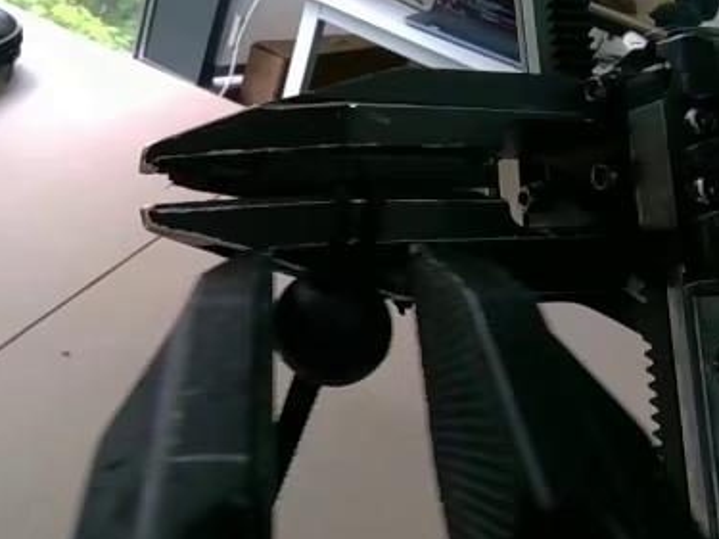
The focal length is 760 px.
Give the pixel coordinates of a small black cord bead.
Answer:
[328, 327]

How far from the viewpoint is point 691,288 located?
0.13m

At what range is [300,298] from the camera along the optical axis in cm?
11.2

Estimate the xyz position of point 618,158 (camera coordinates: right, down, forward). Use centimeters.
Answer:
(4.4, -1.9, 13.6)

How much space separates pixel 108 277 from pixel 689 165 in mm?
306

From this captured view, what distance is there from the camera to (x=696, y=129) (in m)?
0.12

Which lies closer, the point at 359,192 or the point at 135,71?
the point at 359,192

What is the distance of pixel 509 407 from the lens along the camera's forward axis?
68 millimetres

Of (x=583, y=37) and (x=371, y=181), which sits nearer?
(x=371, y=181)

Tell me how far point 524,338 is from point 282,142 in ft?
0.18

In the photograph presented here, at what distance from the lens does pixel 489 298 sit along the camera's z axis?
83 mm

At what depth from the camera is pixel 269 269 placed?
104mm

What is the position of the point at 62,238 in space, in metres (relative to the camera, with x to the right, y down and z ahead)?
(-0.156, -0.016, 0.386)

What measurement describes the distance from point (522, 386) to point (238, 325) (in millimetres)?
27

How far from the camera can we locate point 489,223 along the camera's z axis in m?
0.13

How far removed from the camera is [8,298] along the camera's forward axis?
0.33m

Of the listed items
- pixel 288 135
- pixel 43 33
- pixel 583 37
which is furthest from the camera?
pixel 43 33

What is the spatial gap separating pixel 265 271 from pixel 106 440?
3.9cm
